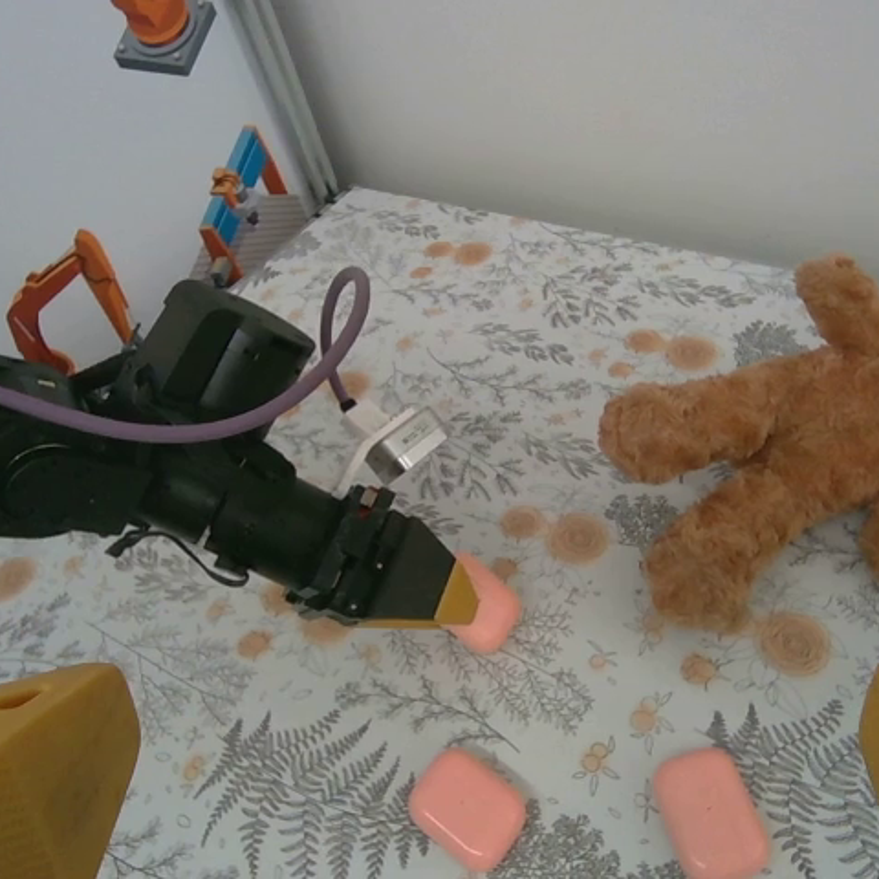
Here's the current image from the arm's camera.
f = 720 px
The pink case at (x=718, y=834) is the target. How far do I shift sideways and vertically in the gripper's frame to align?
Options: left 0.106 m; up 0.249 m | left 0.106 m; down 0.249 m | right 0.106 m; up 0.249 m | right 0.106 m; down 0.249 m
right 0.106 m; down 0.249 m
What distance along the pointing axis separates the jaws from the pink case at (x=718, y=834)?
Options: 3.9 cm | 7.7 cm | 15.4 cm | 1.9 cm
15.4 cm
